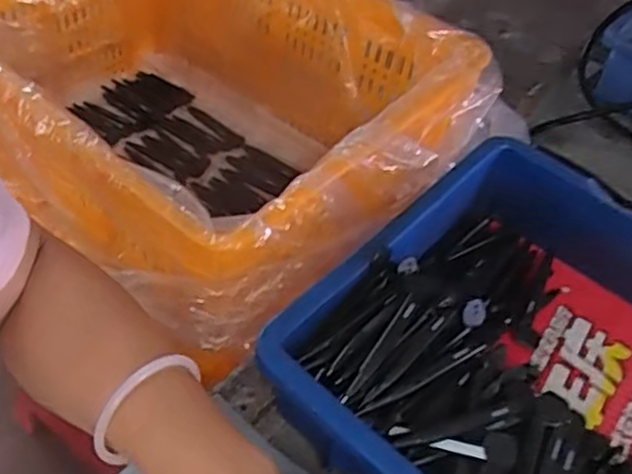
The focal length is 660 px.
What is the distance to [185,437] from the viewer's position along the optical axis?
311mm

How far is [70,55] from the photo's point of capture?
2.547 ft

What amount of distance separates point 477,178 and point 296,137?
0.308m

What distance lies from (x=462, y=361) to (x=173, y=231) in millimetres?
194

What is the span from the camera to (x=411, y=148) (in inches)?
19.41

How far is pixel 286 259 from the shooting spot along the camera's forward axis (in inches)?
17.69

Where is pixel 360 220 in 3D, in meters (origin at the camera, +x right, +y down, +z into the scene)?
(0.033, -0.013, 0.500)

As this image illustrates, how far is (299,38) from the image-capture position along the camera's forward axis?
707 mm

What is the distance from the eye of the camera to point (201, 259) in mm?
420

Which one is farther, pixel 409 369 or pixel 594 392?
pixel 594 392

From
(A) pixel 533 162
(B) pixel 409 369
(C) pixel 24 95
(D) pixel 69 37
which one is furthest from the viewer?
(D) pixel 69 37

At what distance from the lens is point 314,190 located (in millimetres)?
442

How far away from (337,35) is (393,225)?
0.292 metres

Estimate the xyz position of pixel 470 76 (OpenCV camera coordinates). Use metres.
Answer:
(0.128, -0.134, 0.553)

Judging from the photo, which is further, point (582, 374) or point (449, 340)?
point (582, 374)

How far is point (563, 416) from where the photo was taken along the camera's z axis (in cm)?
39.9

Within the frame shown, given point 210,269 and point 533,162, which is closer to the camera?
point 210,269

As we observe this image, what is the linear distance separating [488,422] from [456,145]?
254mm

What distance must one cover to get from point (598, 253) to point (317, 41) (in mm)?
349

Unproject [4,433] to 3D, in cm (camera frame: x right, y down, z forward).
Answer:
(-51.8, 32.7, 107.5)

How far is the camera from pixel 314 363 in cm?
39.6

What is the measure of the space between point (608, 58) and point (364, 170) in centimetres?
36.0

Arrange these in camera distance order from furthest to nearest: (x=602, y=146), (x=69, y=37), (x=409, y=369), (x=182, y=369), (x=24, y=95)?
(x=69, y=37) > (x=602, y=146) > (x=24, y=95) > (x=409, y=369) > (x=182, y=369)
